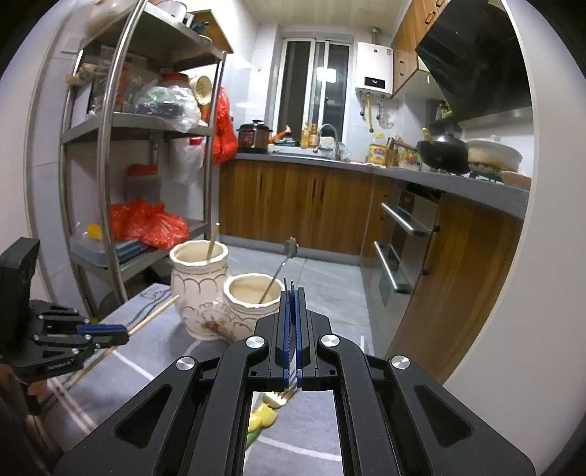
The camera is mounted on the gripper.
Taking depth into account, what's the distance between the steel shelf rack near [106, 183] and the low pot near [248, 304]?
49.6 cm
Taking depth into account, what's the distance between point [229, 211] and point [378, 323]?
140.7 cm
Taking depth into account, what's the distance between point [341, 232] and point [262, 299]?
145.9 cm
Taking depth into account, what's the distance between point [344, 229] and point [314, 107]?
134.0 cm
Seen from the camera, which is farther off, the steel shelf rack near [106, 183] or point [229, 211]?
Point [229, 211]
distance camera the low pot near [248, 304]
25.1 cm
